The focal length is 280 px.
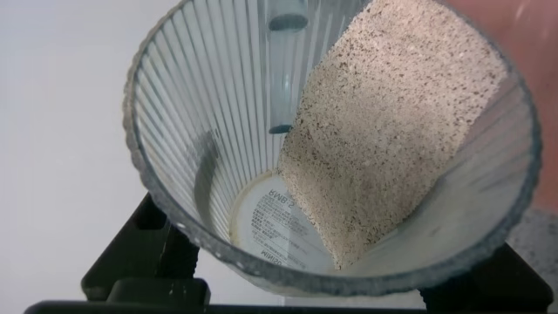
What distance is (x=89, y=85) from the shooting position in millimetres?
359

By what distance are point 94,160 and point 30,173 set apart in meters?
0.080

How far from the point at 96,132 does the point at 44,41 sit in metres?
0.126

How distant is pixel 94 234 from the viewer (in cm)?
37.3

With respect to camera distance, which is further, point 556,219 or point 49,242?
point 49,242

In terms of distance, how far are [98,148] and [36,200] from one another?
0.103 m

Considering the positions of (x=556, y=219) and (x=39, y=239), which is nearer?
(x=556, y=219)

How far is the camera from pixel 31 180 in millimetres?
361

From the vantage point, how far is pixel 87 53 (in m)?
0.355

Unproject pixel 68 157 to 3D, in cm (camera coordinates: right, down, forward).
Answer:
(-26.8, 0.2, 36.5)

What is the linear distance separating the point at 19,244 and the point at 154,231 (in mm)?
421

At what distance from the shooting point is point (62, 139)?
0.362 m

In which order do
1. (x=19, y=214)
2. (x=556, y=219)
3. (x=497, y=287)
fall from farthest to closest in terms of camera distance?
1. (x=19, y=214)
2. (x=556, y=219)
3. (x=497, y=287)

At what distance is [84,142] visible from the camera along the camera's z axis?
365 millimetres

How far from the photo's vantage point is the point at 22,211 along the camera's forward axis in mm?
360

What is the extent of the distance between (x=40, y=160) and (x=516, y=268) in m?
0.465

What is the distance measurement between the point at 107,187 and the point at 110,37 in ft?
0.636

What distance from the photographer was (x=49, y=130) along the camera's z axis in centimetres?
35.8

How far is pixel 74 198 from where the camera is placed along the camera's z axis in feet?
1.210

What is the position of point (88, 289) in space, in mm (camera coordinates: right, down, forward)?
(-42, 31, 64)

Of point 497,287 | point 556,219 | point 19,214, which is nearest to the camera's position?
point 497,287

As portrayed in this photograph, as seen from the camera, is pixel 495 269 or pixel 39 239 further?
pixel 39 239

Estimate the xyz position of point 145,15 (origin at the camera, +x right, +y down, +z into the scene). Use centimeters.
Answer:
(-16.4, -17.9, 35.6)
